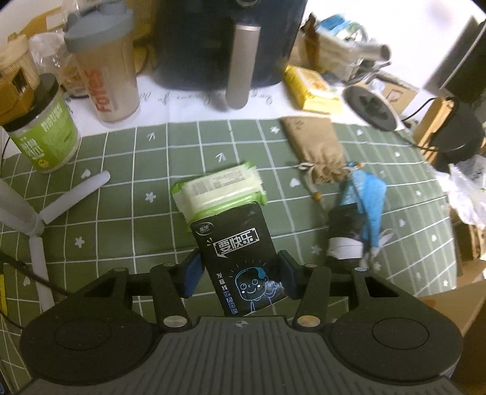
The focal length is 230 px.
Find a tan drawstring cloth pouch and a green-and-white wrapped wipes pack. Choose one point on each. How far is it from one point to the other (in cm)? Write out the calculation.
Tan drawstring cloth pouch: at (314, 145), depth ≈ 31.8 cm
Green-and-white wrapped wipes pack: at (217, 189), depth ≈ 25.9 cm
Difference in the image plane ≈ 15.3 cm
Depth difference = 31.8 - 25.9 = 5.9 cm
Total distance = sqrt(difference in the image plane^2 + depth difference^2) = sqrt(15.3^2 + 5.9^2) = 16.4 cm
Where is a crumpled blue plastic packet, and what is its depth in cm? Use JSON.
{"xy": [368, 197], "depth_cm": 30.5}
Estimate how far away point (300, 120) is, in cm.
34.7
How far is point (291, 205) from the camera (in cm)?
29.2
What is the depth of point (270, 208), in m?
0.285
